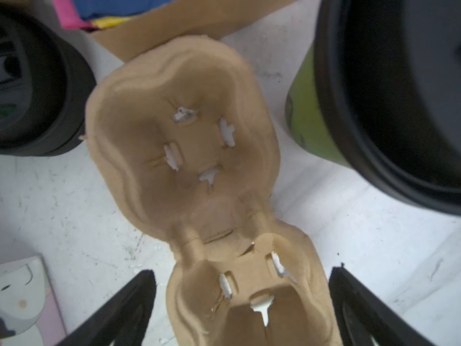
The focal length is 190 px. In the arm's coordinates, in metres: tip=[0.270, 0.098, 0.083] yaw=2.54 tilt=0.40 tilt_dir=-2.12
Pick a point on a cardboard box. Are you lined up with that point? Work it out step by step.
Cardboard box: at (214, 18)
Where the gripper would land: (243, 227)
Gap right in the picture ≈ -0.020 m
Gap up in the picture ≈ 0.139 m
Picture right, in the arm's axes = (cos(yaw), sin(yaw)) = (cos(2.54), sin(2.54)) = (-0.824, 0.566)
Picture up, in the arm's axes = (-sin(yaw), cos(yaw)) = (-0.566, -0.824)
Move = gap right × picture right + gap up × picture up = -0.020 × (-0.824, 0.566) + 0.139 × (-0.566, -0.824) = (-0.062, -0.126) m
Target = tip + move = (0.270, 0.098) + (-0.062, -0.126) = (0.208, -0.028) m
Length of the move = √((-0.062)² + (-0.126)²) = 0.140 m
Lined up (within 0.02 m)? 0.140 ≥ 0.02, so no
